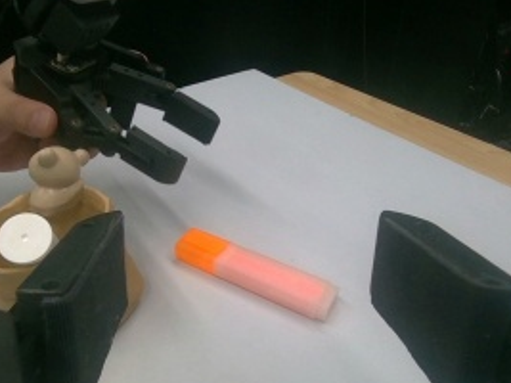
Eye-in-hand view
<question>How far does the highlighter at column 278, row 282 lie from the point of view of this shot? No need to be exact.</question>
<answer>26 centimeters</answer>
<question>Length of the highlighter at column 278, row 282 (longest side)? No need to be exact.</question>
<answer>11 centimeters</answer>
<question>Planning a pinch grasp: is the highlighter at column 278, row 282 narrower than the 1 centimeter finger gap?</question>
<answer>no</answer>
